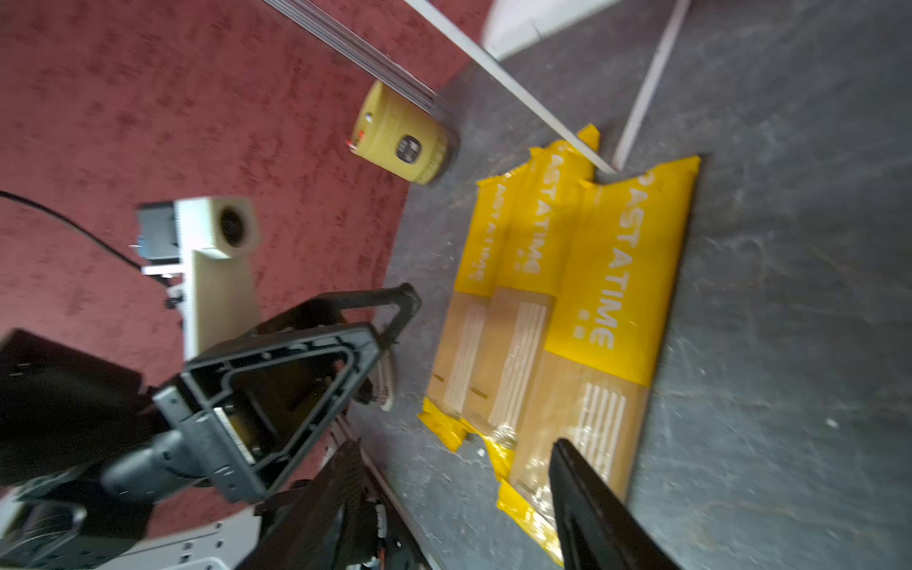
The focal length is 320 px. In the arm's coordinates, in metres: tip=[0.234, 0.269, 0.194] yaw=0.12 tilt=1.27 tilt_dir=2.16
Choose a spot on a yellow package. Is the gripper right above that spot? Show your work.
Yellow package: pixel (596, 365)
Where the gripper would land: (715, 479)
Gap right in the picture ≈ -0.039 m
Gap up in the picture ≈ 0.066 m
Picture right, in the arm's axes = (cos(yaw), sin(yaw)) = (cos(0.12), sin(0.12)) = (0.993, 0.120)
Picture up, in the arm's axes = (-sin(yaw), cos(yaw)) = (-0.120, 0.993)
Move = gap right × picture right + gap up × picture up = -0.039 × (0.993, 0.120) + 0.066 × (-0.120, 0.993) = (-0.047, 0.061) m
Target = tip + move = (0.234, 0.269) + (-0.047, 0.061) = (0.187, 0.330) m
Distance to move = √((-0.047)² + 0.061²) = 0.077 m
Lined up (within 0.02 m)? 0.077 ≥ 0.02, so no
